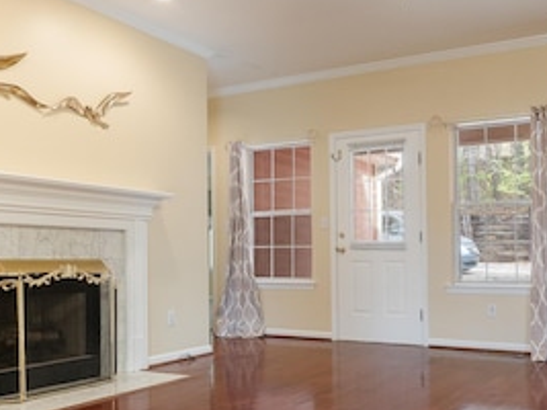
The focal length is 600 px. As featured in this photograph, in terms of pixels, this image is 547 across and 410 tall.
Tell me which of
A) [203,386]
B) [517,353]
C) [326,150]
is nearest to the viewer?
[203,386]

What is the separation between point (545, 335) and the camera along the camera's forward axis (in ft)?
15.1

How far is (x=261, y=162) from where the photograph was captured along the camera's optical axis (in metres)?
6.92

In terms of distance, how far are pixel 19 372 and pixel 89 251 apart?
3.11ft

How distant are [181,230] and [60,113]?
1.40 m

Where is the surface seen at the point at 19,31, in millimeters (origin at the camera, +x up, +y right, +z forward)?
(1111, -1617, 4326)

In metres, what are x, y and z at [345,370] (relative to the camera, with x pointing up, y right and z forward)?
(-1.29, 0.57, 4.55)

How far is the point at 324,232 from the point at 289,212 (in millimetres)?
555

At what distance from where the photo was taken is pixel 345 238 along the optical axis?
612cm

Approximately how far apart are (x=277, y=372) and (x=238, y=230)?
2.36 m

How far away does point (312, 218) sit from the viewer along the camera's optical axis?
6.41 m

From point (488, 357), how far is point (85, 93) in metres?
3.82

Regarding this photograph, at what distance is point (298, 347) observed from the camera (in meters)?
5.72

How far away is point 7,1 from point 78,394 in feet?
8.41

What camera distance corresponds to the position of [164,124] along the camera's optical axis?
5.33 metres

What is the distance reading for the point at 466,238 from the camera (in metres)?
5.44

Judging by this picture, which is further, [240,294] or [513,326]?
[240,294]

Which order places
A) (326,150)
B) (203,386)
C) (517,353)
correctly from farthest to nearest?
(326,150) → (517,353) → (203,386)

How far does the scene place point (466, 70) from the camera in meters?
5.50

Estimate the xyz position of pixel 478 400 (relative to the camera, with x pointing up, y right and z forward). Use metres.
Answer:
(-1.20, 1.26, 3.46)

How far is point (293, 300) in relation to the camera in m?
6.44

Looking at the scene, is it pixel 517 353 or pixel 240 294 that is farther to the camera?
pixel 240 294

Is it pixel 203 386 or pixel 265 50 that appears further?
pixel 265 50
